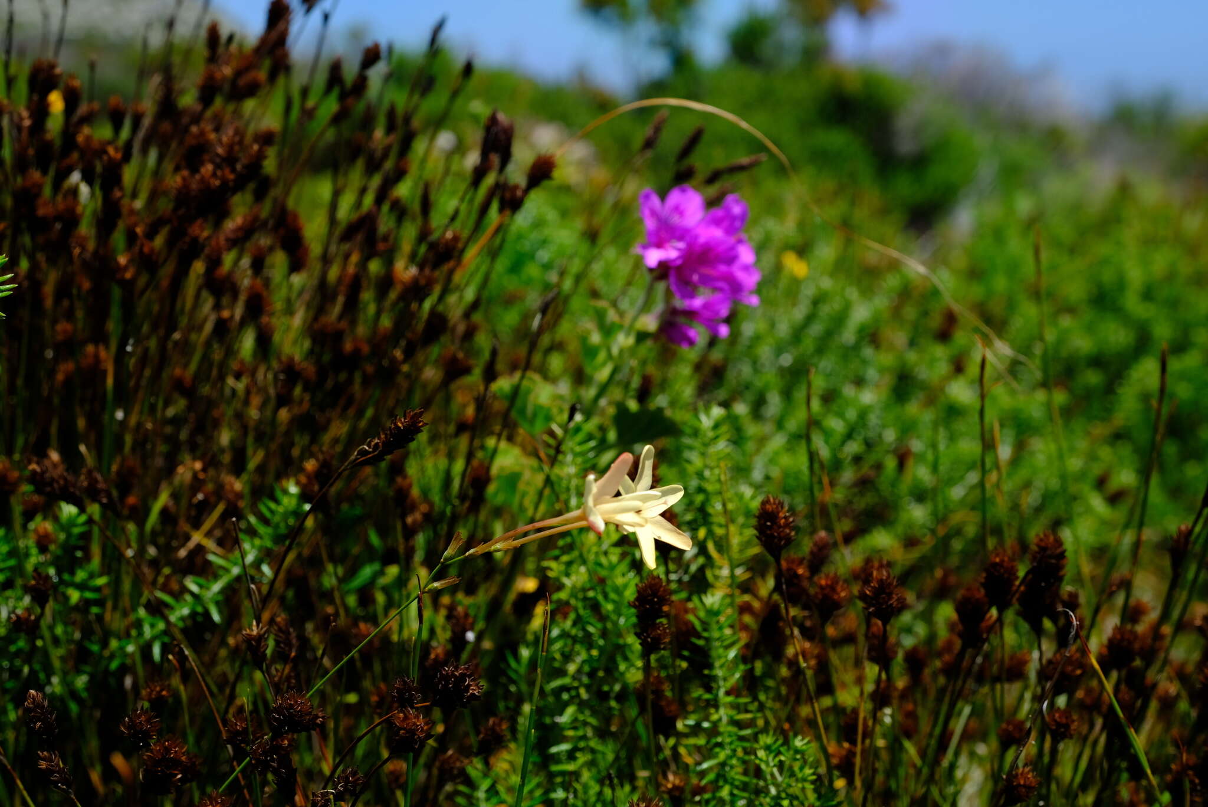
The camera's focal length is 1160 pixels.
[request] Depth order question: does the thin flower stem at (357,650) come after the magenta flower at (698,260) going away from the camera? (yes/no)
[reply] No.
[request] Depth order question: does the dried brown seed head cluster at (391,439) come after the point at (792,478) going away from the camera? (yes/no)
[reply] No.
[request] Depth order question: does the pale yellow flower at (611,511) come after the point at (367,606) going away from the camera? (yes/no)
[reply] No.
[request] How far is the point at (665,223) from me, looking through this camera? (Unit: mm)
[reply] Roughly 540 millimeters.
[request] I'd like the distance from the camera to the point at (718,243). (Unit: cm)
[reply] Roughly 53.1 centimeters.
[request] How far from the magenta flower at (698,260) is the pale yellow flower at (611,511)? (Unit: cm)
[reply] Roughly 24.5 centimeters.
